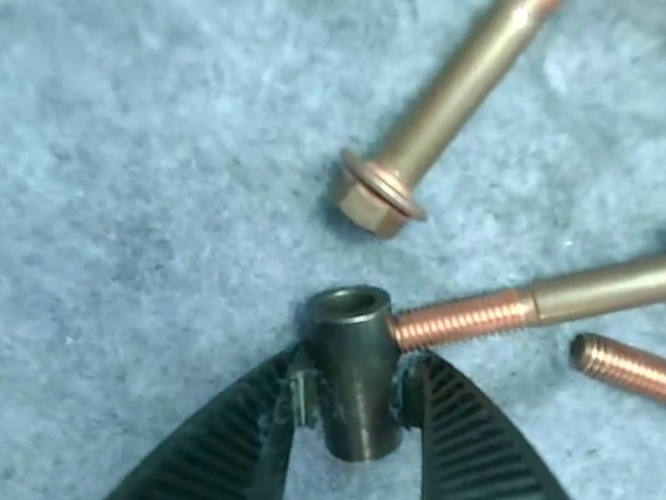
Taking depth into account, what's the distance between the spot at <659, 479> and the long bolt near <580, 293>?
6.1 centimeters
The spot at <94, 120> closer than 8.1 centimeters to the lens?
no
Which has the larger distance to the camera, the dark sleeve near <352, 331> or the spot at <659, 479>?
the spot at <659, 479>
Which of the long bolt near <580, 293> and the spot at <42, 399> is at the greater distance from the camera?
the spot at <42, 399>
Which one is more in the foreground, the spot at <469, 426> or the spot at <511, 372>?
the spot at <469, 426>
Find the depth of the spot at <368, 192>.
9.4 centimeters
